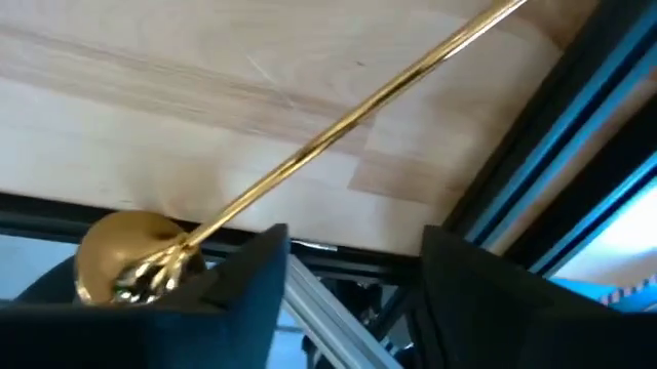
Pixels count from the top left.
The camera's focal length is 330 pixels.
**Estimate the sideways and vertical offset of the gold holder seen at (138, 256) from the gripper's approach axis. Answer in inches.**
3.8 in left, 1.2 in down

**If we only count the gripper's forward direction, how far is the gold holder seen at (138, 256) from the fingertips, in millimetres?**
35 mm

